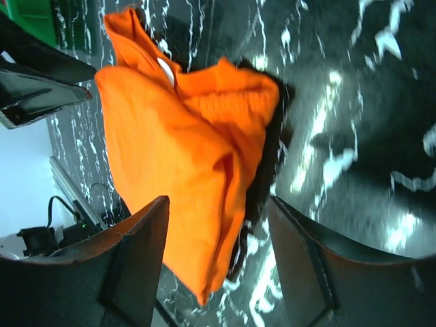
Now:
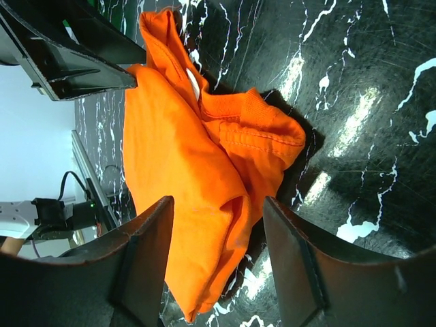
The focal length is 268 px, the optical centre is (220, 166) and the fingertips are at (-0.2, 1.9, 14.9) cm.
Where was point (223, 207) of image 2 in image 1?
[216, 167]
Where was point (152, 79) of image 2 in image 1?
[126, 76]
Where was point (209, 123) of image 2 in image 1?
[188, 100]
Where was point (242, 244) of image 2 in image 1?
[239, 206]
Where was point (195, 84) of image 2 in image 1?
[168, 70]
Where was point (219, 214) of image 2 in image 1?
[213, 176]
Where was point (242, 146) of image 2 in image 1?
[223, 111]
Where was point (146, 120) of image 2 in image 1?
[126, 117]
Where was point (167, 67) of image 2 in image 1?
[138, 61]
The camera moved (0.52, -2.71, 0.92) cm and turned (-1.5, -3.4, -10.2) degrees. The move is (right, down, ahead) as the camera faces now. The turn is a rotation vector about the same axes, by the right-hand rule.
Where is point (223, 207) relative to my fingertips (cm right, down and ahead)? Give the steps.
Same point in image 1: (216, 167)
Lens distortion: small
Without the rotation = (216, 167) rotated by (1.5, 3.4, 10.2) degrees = (232, 161)
Disparity in y = 161 − 207 = -46 px
Pixels from centre = 161 − 166 = -5 px
Depth = (focal length × move down − pixels from centre × move ahead) / disparity = (268 × (-2.71) − (-5) × 0.92) / (-46) = (-726.28 − (-4.6)) / (-46) = -721.68 / (-46) = 15.7 cm
Right of the camera = (x − centre x) × depth / focal length = (223 − 220) × 15.7 / 268 = 0.2 cm
Down from the camera = (y − centre y) × depth / focal length = (207 − 166) × 15.7 / 268 = 2.4 cm
Offset = (right, down, depth) − fingertips = (0.2, 2.4, 15.7) − (-0.2, 1.9, 14.9) = (0.4, 0.5, 0.8) cm
Between the fingers? yes
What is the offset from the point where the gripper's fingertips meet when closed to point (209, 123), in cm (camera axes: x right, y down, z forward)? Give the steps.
Same point in image 1: (188, 100)
Lens distortion: small
Without the rotation = (188, 100) rotated by (1.5, 3.4, 10.2) degrees = (217, 90)
Disparity in y = 90 − 123 = -33 px
Pixels from centre = 90 − 166 = -76 px
Depth = (focal length × move down − pixels from centre × move ahead) / disparity = (268 × (-2.71) − (-76) × 0.92) / (-33) = (-726.28 − (-69.92)) / (-33) = -656.36 / (-33) = 19.9 cm
Right of the camera = (x − centre x) × depth / focal length = (209 − 220) × 19.9 / 268 = -0.8 cm
Down from the camera = (y − centre y) × depth / focal length = (123 − 166) × 19.9 / 268 = -3.2 cm
Offset = (right, down, depth) − fingertips = (-0.8, -3.2, 19.9) − (-0.2, 1.9, 14.9) = (-0.6, -5.1, 5.0) cm
Between the fingers? no
